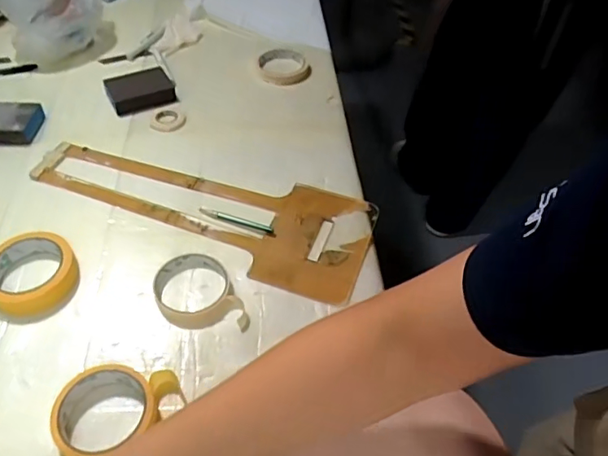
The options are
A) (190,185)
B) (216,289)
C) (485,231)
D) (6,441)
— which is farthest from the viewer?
(485,231)

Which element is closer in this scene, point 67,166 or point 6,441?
point 6,441

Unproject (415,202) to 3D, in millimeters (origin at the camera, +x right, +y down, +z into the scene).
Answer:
(344, -79, 1648)

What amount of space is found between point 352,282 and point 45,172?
0.443 m

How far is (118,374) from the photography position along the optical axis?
51.5 cm

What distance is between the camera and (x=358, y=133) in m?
1.694

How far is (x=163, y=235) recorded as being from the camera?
0.653m

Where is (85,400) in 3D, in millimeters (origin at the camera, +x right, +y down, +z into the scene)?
(-213, 168, 507)

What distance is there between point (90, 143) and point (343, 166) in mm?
367

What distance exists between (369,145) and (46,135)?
1125 millimetres

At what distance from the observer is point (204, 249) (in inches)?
25.01

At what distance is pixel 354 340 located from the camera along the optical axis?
33.8 cm

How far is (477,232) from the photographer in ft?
5.460

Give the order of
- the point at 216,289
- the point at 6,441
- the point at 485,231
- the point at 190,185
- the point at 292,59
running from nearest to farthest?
the point at 6,441
the point at 216,289
the point at 190,185
the point at 292,59
the point at 485,231

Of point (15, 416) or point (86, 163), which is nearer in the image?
point (15, 416)

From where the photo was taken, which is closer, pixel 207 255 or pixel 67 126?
pixel 207 255

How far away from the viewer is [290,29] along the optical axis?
1.251 metres

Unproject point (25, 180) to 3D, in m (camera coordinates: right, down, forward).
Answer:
(-0.379, -0.065, 0.705)

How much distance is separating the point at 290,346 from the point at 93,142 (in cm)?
53.9

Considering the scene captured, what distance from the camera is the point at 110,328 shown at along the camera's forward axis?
566mm

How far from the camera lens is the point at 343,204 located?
0.691m

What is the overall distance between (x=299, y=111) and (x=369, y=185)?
878 millimetres

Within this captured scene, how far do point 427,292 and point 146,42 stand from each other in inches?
31.34
